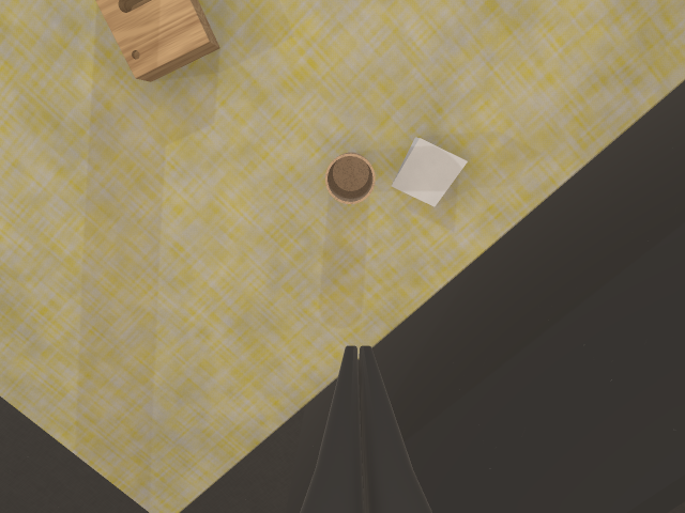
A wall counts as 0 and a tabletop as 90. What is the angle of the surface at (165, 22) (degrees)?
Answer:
90 deg
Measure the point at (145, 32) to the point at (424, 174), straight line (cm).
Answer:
25.5 cm
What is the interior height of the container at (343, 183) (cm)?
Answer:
5.4 cm
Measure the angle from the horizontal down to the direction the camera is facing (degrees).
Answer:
75 deg
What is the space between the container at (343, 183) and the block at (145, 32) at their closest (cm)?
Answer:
13.5 cm
